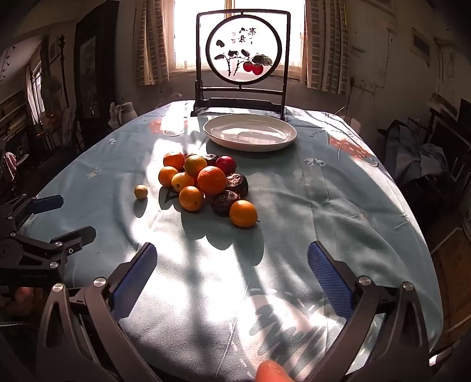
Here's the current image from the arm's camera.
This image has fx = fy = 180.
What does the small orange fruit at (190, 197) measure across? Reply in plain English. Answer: Side to side, the width of the small orange fruit at (190, 197) is about 3.7 centimetres.
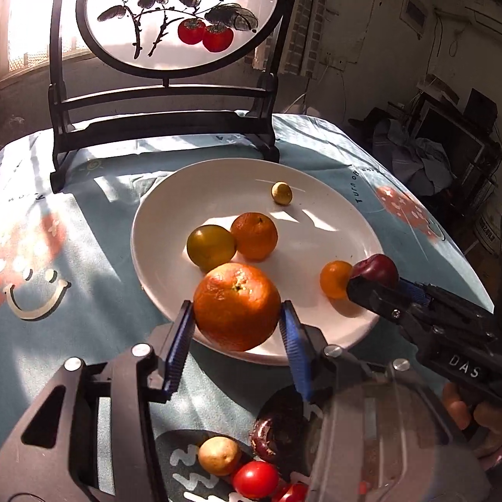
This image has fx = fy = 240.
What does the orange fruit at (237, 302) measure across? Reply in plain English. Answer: Side to side, the width of the orange fruit at (237, 302) is about 4.3 centimetres.
